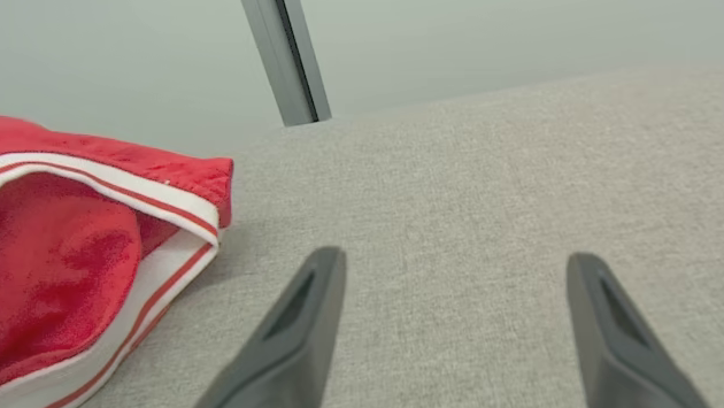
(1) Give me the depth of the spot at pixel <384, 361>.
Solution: Estimated at 20.9 cm.
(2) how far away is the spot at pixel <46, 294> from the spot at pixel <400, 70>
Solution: About 54.5 cm.
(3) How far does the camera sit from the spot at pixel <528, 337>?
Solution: The depth is 20.3 cm.
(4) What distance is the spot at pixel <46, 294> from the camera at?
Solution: About 22.8 cm from the camera.
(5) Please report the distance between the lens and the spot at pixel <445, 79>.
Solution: About 70.8 cm.
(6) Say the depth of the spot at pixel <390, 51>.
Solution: Roughly 69.7 cm from the viewpoint.
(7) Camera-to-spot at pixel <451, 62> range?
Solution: The spot at pixel <451, 62> sits about 69.6 cm away.
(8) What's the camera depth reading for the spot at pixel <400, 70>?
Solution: About 70.8 cm.
